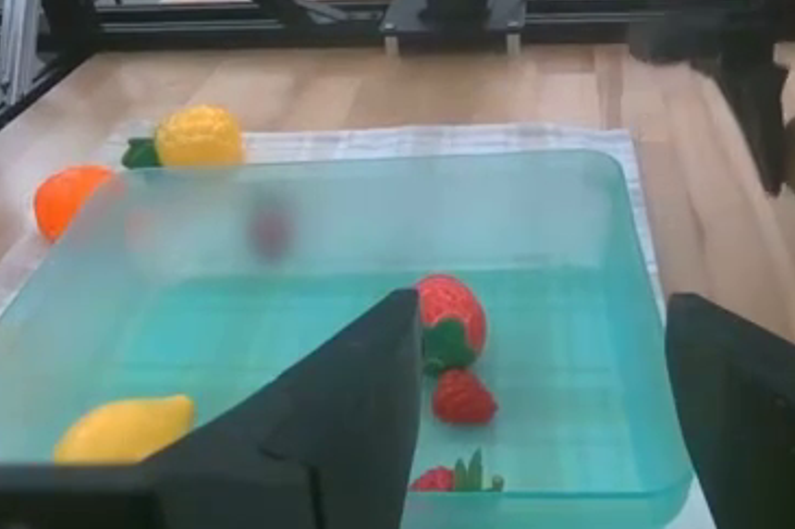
**Question:** Pushing the orange fruit at 64,192 rightward: does that bring it nearer the image centre?
**Answer:** yes

**Question:** Scanning the picture left to right like English text, which would you reach first, the lemon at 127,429 or the small red strawberry at 465,403?
**Answer:** the lemon

**Question:** Treating the picture as a map oriented with south at the top, which is further south: the lemon or the orange fruit at 64,192?
**Answer:** the orange fruit

**Question:** If I tell someone standing where the camera is to look right of the small red strawberry at 465,403 to find the orange fruit at 64,192, is that correct advice?
**Answer:** no

